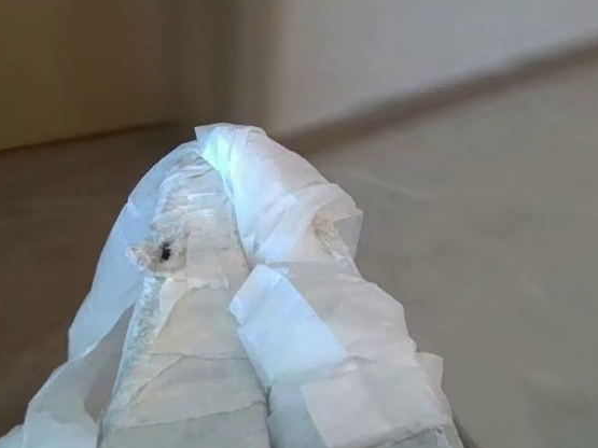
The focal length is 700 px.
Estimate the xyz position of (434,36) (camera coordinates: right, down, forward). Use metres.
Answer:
(0.244, -0.350, 1.346)

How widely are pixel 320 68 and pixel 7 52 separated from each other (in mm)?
540

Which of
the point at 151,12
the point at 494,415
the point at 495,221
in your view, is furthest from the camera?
the point at 495,221

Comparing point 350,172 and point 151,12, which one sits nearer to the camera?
point 151,12

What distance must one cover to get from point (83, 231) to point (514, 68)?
997 mm

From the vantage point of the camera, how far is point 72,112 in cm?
122.4

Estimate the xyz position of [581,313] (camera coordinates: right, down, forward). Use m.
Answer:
(0.417, 0.135, 1.140)

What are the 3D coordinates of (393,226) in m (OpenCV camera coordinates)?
(0.153, 0.004, 1.234)

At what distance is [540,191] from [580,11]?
44.2 centimetres

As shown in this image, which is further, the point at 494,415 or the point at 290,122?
the point at 290,122

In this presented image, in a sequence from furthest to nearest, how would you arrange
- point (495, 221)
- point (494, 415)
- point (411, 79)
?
point (411, 79) > point (495, 221) > point (494, 415)

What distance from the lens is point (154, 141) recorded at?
1.324 m

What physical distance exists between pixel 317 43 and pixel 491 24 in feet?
1.340

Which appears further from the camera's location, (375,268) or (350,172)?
(350,172)

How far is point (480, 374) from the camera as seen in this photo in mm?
1044

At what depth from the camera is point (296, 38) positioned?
3.828 feet

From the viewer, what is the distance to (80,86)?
1.178 m

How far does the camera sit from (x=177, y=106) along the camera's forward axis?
51.32 inches

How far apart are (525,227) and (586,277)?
0.410ft

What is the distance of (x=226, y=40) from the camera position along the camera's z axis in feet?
3.679

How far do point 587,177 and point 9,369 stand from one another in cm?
106.2

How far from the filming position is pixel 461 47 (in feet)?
4.651

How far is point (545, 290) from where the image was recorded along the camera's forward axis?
116.7 cm
